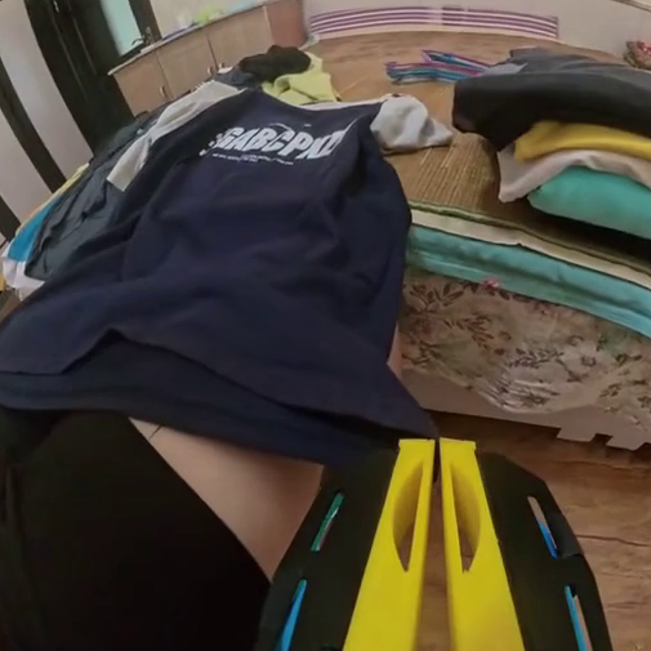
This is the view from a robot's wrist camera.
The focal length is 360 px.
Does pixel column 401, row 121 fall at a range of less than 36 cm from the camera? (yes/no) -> No
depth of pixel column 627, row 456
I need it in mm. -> 575 mm
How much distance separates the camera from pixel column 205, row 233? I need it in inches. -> 15.9 in
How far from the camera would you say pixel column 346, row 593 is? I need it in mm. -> 58 mm
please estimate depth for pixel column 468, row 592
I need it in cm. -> 5.3 cm
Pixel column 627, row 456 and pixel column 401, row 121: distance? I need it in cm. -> 79.7 cm
